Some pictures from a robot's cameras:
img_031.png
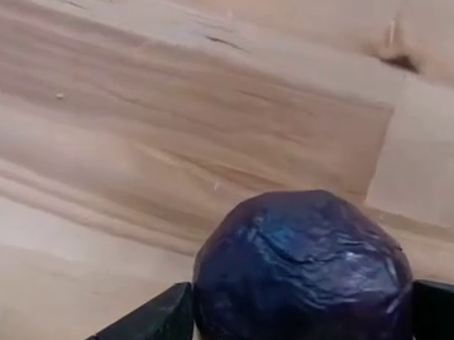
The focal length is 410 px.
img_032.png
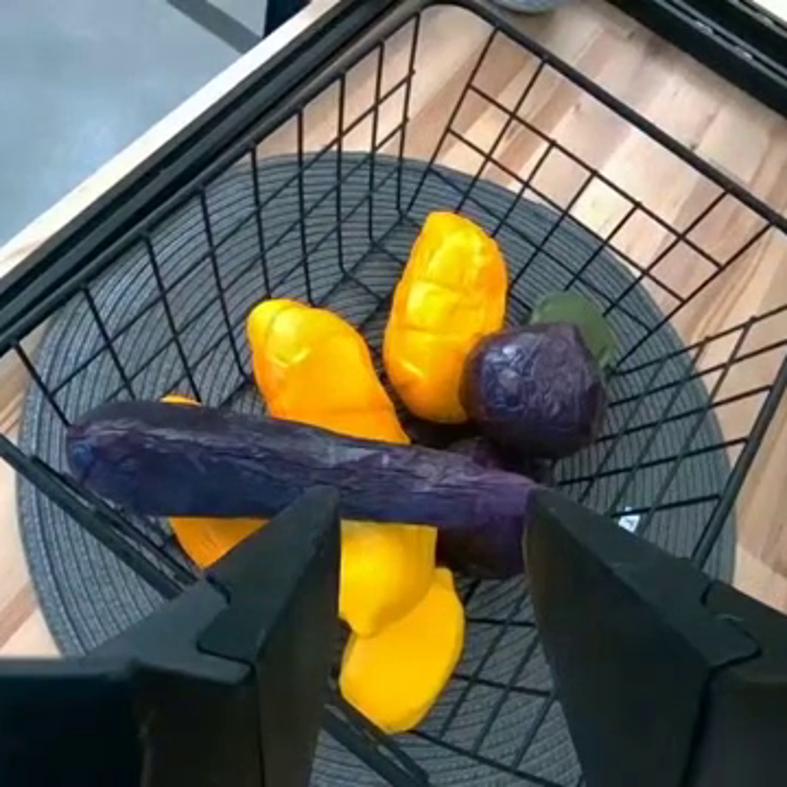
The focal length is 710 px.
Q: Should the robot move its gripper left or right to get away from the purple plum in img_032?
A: left
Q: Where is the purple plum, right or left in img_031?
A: right
